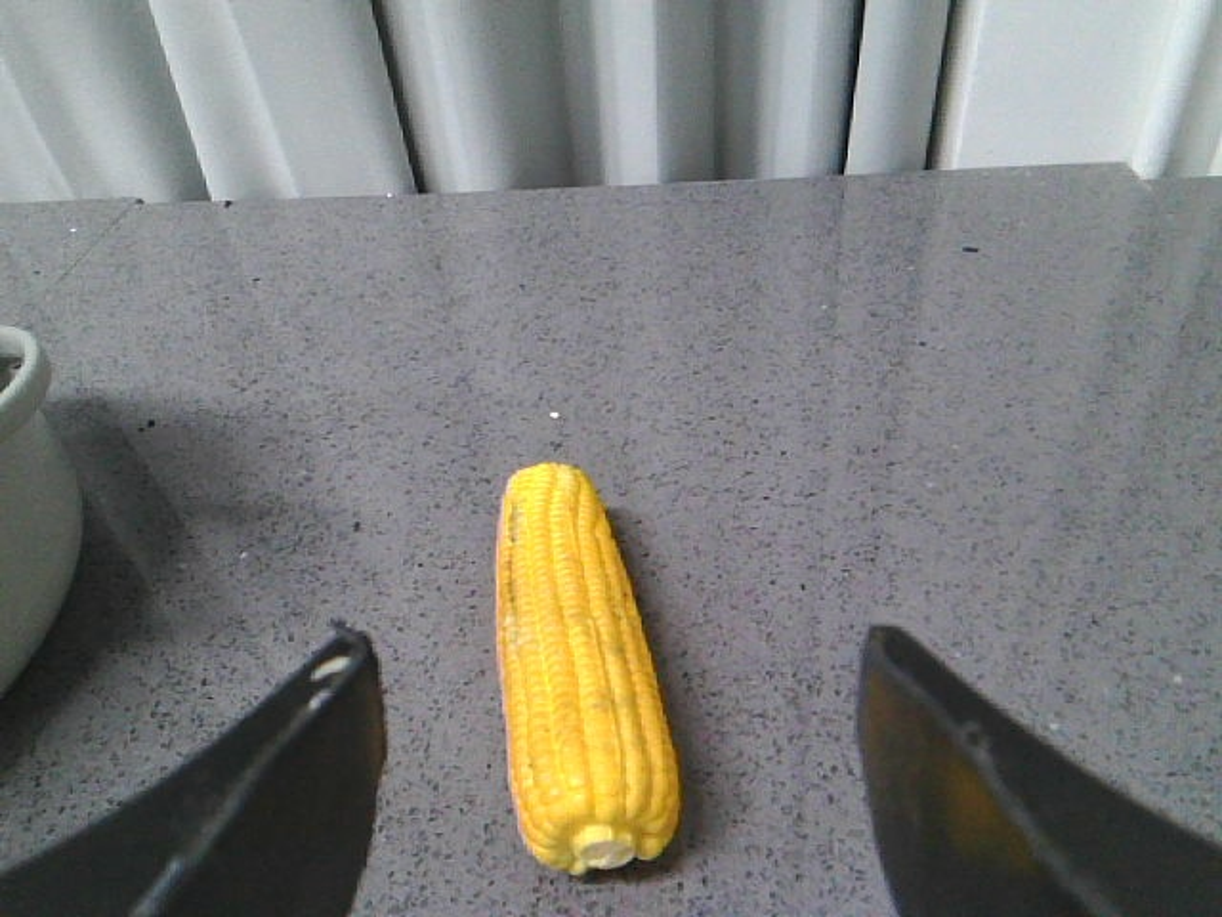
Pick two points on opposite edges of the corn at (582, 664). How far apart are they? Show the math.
True span ~ 4.7 cm
Edges: (503, 681), (647, 651)
Apparent span = sqrt((647 - 503)**2 + (681 - 651)**2) = 147 px
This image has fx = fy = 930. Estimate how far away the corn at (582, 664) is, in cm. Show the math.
Depth = focal length * true span / apparent span = 930 * 4.7 / 147 = 29.7 cm
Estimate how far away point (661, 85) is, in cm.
61.3
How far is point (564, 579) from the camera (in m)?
0.32
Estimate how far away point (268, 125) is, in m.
0.64
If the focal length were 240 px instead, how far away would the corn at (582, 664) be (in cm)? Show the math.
Depth = focal length * true span / apparent span = 240 * 4.7 / 147 = 7.7 cm
